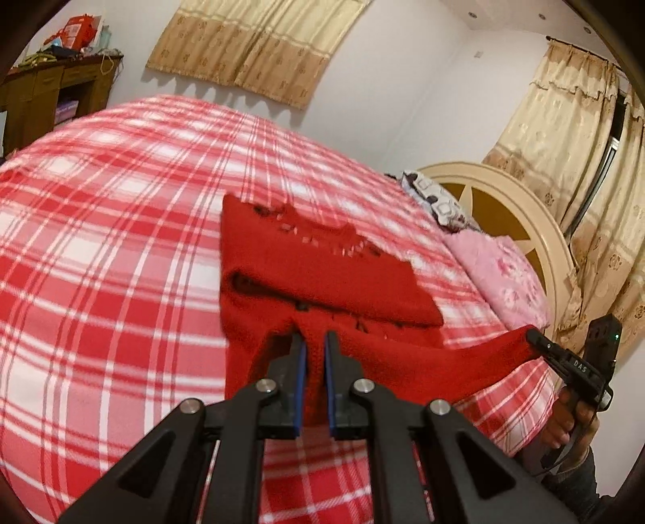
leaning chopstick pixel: not found
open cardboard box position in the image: not in this picture
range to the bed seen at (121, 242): 21.7 centimetres
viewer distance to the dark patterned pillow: 117.2 centimetres
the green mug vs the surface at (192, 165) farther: not found
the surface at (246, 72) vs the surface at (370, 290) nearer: the surface at (370, 290)
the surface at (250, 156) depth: 58.3 centimetres
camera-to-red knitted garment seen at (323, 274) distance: 32.9 centimetres
